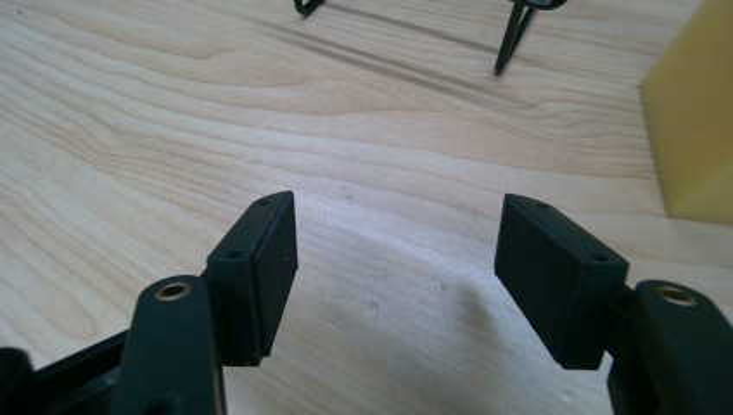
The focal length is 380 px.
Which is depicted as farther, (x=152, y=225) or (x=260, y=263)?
(x=152, y=225)

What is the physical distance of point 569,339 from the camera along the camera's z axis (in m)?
0.07

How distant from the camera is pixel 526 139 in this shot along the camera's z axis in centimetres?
14.8

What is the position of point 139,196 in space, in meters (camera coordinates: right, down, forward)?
(-0.087, -0.005, 0.143)

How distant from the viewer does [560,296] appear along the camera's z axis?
77 millimetres

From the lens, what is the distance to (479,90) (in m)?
0.16

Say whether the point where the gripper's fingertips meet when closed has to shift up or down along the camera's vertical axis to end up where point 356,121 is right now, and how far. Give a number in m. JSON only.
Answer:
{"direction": "up", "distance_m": 0.044}

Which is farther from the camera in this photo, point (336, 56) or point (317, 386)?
point (336, 56)

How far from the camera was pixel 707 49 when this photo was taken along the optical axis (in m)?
0.12

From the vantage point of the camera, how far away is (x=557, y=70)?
16.8 cm

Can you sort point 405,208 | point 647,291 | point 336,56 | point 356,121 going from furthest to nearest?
point 336,56, point 356,121, point 405,208, point 647,291

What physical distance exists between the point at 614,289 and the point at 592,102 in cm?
11.5

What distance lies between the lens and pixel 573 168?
0.14 m

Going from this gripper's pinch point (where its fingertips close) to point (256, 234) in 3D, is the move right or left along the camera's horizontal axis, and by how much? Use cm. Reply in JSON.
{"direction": "left", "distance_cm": 3.2}

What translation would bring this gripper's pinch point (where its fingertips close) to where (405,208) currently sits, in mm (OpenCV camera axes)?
(5, -8, 22)

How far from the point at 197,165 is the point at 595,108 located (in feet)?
0.54

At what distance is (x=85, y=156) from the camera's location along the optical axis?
155mm

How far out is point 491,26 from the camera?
0.19m

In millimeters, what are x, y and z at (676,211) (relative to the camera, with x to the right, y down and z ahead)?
(104, 1, 124)

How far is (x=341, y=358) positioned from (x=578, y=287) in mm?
68

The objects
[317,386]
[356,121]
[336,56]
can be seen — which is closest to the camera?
[317,386]

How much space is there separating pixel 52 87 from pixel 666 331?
0.798 ft

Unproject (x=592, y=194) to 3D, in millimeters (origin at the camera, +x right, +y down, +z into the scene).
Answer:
(81, -5, 134)

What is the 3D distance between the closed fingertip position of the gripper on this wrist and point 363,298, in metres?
0.02

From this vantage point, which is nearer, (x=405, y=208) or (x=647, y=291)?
(x=647, y=291)

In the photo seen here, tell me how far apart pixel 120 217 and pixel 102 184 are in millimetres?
20

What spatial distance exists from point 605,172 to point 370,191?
87 mm
